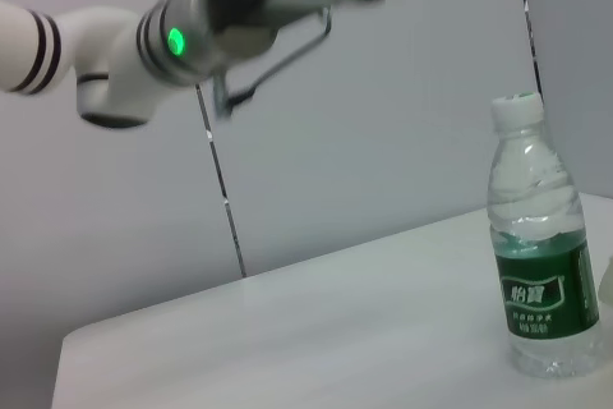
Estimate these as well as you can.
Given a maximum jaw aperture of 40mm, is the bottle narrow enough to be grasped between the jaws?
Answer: No.
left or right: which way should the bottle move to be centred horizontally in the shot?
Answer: Left.
